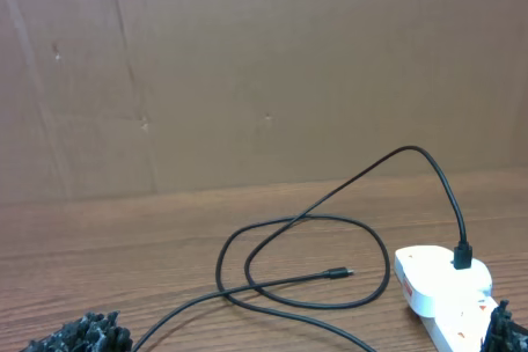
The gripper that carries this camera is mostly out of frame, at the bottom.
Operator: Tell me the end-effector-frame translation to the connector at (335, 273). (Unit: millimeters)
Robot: 33 millimeters right, 168 millimeters down and 258 millimeters forward.
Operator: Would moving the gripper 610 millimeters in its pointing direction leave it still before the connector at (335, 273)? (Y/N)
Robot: N
